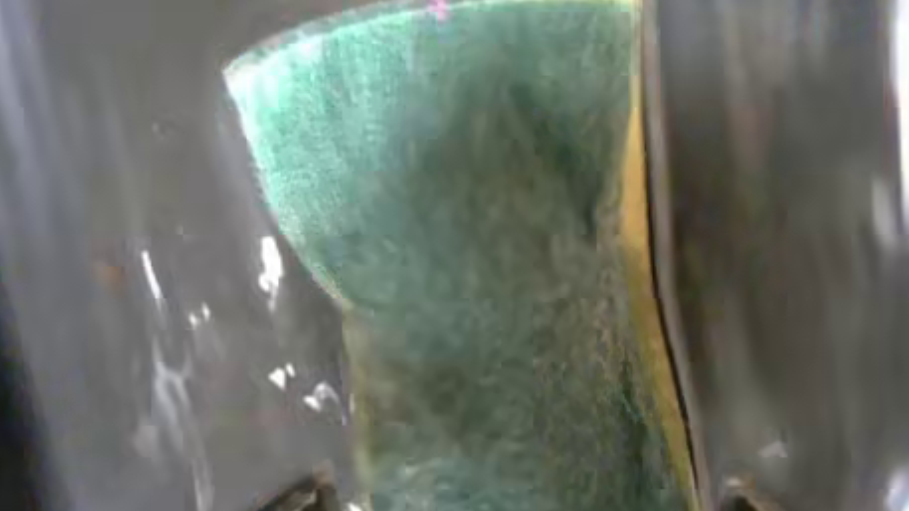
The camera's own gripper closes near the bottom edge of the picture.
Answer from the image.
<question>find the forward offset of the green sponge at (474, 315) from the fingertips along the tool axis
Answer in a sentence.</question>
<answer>The forward offset of the green sponge at (474, 315) from the gripper's fingertips along the tool axis is 0.008 m.</answer>
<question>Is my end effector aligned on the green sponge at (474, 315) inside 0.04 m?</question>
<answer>yep</answer>
